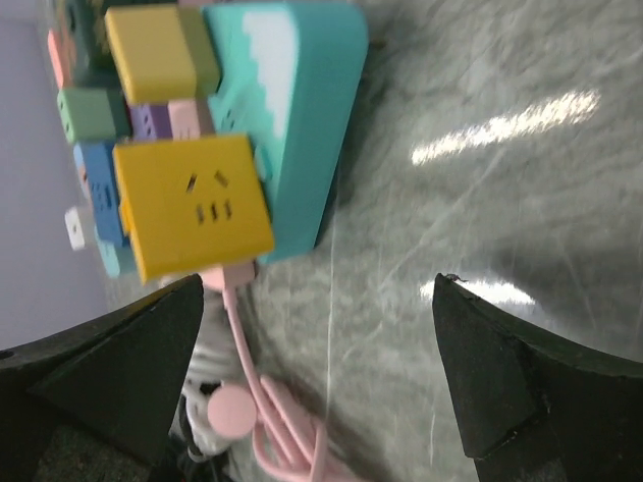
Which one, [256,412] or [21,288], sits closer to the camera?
[256,412]

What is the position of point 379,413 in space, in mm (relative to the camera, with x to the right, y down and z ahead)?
(33, 97, 224)

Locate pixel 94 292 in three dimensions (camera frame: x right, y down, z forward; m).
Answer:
(-0.428, 0.098, 0.760)

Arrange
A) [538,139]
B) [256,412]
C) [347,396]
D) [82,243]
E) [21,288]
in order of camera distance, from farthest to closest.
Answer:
1. [21,288]
2. [82,243]
3. [256,412]
4. [347,396]
5. [538,139]

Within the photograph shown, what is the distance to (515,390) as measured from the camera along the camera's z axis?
0.081 m

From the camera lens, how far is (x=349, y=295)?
8.80 inches

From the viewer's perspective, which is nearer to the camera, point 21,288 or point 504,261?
point 504,261

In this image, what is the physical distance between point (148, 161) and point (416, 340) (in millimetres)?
147

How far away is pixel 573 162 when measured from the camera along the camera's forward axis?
127mm

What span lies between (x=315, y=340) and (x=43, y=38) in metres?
0.763

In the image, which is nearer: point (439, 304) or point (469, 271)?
point (439, 304)

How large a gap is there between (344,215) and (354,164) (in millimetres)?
28

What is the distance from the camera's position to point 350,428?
249mm

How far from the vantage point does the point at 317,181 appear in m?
0.191

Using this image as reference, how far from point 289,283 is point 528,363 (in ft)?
0.653

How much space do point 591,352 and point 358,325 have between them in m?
0.148

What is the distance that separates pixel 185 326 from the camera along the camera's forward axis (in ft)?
0.444

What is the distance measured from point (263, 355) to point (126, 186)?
189 millimetres

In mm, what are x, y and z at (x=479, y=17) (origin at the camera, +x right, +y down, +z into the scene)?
(56, -80, 140)

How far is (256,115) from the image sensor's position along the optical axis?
0.598 ft

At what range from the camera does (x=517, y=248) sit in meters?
0.147

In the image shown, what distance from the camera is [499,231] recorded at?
150 millimetres

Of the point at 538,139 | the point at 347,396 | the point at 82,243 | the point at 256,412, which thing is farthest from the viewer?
the point at 82,243
